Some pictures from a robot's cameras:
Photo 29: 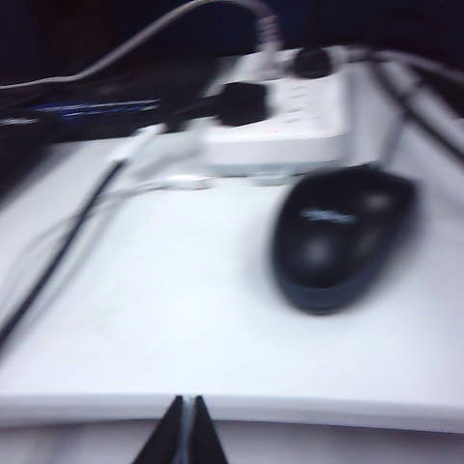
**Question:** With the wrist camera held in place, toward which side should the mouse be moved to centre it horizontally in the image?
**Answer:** left

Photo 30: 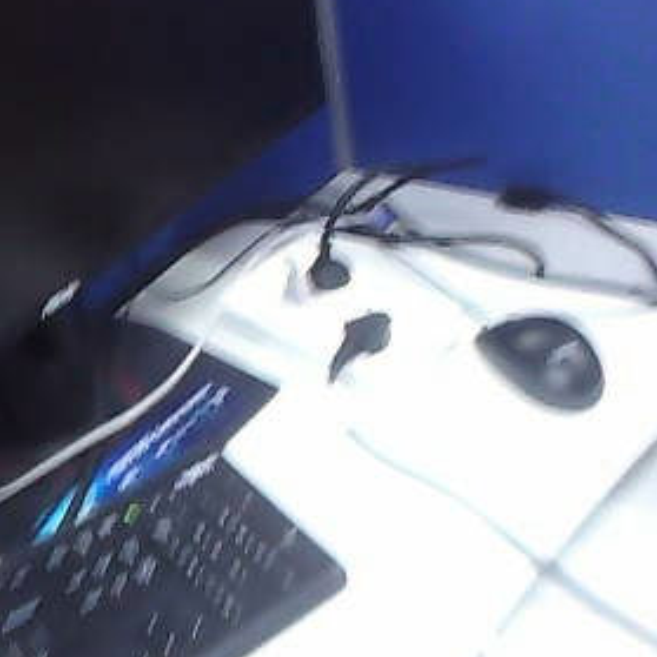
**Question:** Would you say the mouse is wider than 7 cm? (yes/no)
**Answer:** No

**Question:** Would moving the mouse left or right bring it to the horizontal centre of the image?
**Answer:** left

